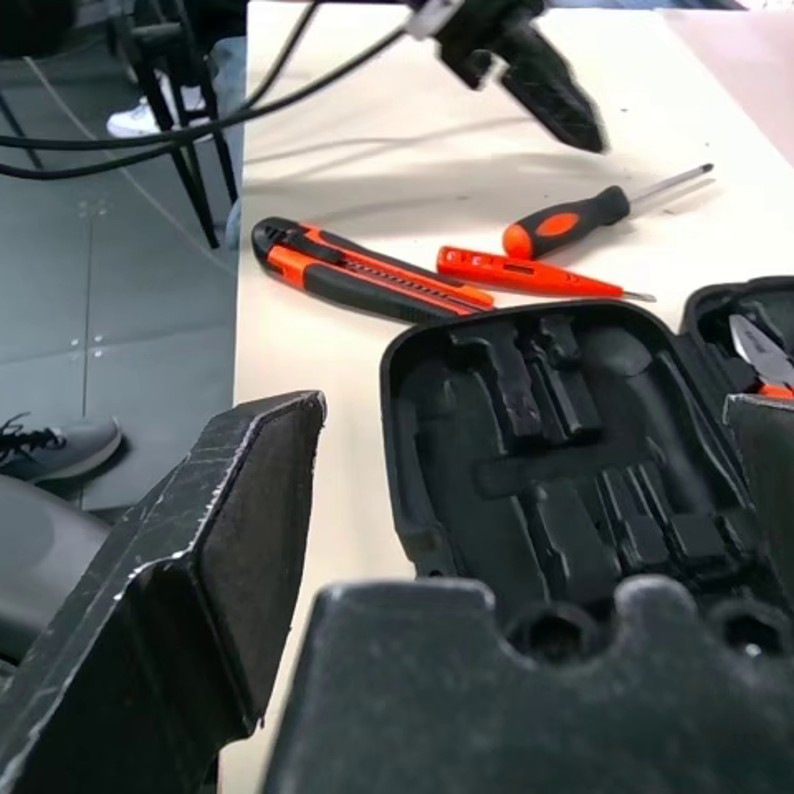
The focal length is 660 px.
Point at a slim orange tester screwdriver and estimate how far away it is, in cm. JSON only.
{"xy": [470, 265], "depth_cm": 35.2}
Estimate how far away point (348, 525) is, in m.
0.261
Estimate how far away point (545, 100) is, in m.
0.373
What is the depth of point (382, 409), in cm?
26.8
